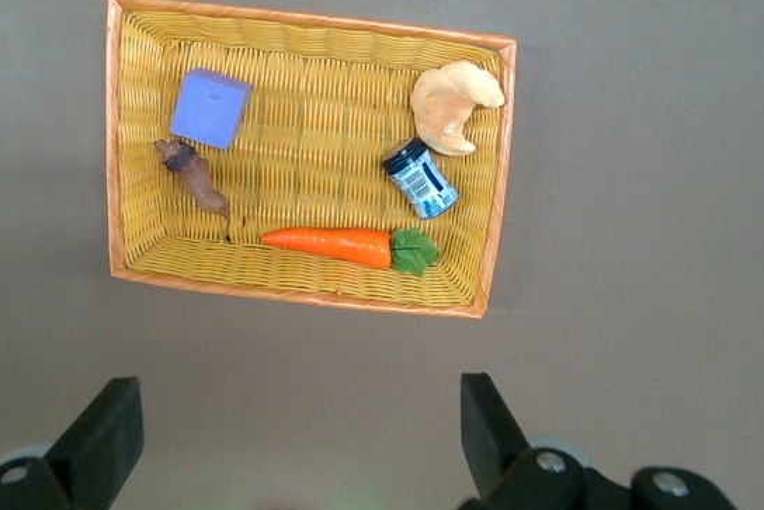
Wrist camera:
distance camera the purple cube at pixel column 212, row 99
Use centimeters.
51.6 centimeters.
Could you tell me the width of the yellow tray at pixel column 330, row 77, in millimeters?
278 millimeters.
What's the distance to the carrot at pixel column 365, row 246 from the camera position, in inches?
22.3 inches.
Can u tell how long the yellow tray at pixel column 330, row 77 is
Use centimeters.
39.2 centimeters.
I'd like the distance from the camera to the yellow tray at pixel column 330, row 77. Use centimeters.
57.2 centimeters.
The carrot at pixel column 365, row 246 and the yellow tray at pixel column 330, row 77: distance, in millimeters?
180 millimeters.
